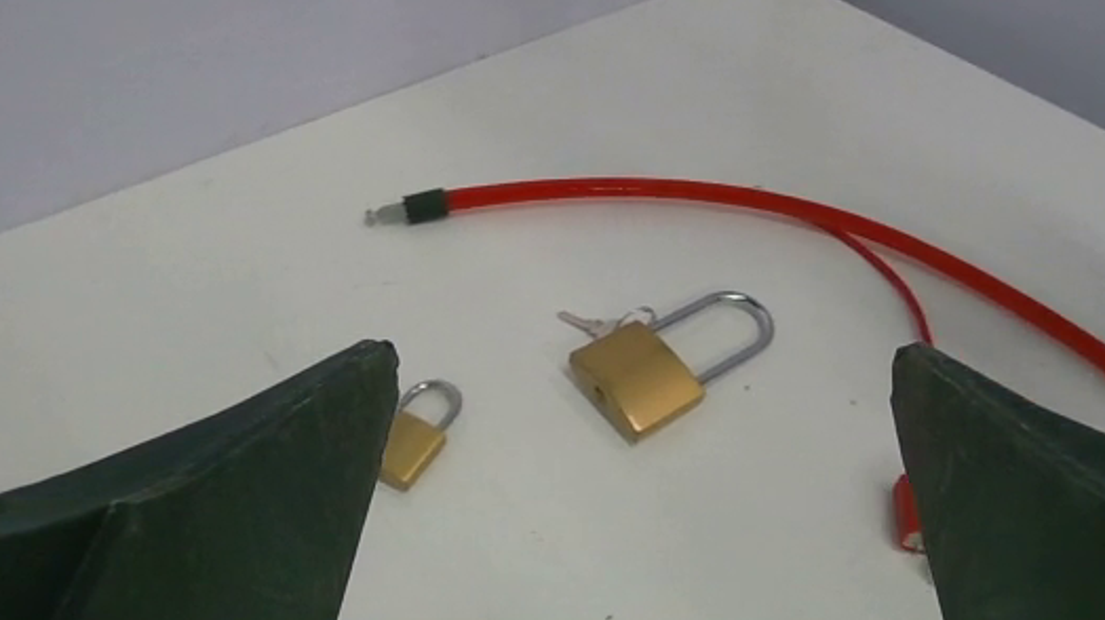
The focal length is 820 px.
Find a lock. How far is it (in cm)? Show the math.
Pixel: (635, 378)
Edge pixels: (576, 381), (753, 355)
Apparent span = √((753 - 576)² + (381 - 355)²) = 179 px
True span ≈ 9.7 cm
Distance from the camera = focal length × true span / apparent span = 820 × 9.7 / 179 = 44.4 cm
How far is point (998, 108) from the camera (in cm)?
64.6
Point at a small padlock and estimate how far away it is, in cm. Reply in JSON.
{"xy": [414, 441], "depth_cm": 38.4}
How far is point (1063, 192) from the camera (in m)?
0.57
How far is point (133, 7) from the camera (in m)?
0.47
